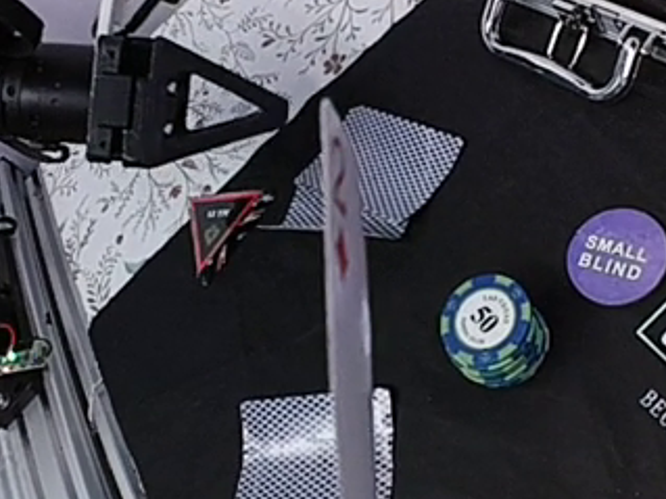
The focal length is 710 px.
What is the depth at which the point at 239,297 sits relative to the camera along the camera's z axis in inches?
16.16

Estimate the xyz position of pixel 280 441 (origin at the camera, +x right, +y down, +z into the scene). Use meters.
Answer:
(-0.026, 0.095, 0.346)

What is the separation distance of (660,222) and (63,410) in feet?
1.28

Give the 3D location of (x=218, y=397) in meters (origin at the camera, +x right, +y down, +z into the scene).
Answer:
(-0.064, 0.082, 0.384)

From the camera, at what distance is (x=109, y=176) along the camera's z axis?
55.2 centimetres

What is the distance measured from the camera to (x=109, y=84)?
33.4cm

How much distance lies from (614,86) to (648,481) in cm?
18.4

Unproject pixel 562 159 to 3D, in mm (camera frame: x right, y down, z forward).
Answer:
(112, -44, 335)

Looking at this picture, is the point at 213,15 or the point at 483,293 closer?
the point at 483,293

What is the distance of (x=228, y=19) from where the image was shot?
56.6 centimetres

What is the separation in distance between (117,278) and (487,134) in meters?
0.27

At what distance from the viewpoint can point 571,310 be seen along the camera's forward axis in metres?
0.30

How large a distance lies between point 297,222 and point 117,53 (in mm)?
143

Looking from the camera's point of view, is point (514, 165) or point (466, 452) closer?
point (466, 452)

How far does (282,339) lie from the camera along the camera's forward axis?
0.38 meters

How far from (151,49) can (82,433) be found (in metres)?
0.25

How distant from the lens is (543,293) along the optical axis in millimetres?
310

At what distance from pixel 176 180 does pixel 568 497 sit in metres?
0.35

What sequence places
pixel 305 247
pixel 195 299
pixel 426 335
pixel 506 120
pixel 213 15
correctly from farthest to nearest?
1. pixel 213 15
2. pixel 195 299
3. pixel 305 247
4. pixel 506 120
5. pixel 426 335

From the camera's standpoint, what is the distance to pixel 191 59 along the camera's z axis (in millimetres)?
344

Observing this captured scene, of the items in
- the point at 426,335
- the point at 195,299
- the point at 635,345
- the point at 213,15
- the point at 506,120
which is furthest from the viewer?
the point at 213,15

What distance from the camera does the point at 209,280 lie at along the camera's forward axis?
0.43 metres

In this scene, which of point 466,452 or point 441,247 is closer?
point 466,452
